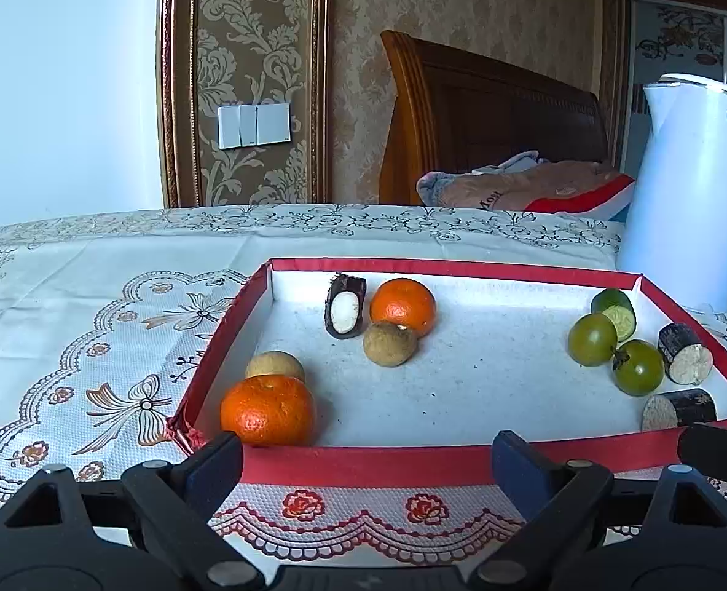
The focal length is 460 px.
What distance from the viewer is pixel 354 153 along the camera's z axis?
1.21 m

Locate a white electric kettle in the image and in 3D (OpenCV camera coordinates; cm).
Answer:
[699,189], at (32.1, -10.8, 34.9)

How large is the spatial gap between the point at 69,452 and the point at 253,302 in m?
0.15

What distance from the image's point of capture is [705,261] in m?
0.36

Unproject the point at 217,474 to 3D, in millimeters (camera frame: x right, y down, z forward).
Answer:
(-38, 46, 110)

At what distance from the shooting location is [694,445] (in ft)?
0.45

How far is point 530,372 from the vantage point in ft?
0.89

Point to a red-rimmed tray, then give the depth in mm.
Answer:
(367,463), 176 mm

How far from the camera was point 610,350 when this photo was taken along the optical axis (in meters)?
0.27

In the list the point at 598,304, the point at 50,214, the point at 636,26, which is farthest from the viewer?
the point at 636,26

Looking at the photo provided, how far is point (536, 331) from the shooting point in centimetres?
31.6

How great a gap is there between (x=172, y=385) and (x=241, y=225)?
33.1 cm

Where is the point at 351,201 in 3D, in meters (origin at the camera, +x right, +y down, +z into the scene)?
(-0.034, -0.260, 1.260)

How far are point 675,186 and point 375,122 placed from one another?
98.3 centimetres

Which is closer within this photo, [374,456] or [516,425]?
[374,456]

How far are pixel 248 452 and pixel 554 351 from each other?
0.21 metres

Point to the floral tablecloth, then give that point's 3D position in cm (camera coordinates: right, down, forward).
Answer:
[35, 349], at (-24.2, 3.5, 27.6)

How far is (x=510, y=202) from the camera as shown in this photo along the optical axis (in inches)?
41.73

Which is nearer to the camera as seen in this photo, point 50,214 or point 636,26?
point 50,214

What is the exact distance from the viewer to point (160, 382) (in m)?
0.25
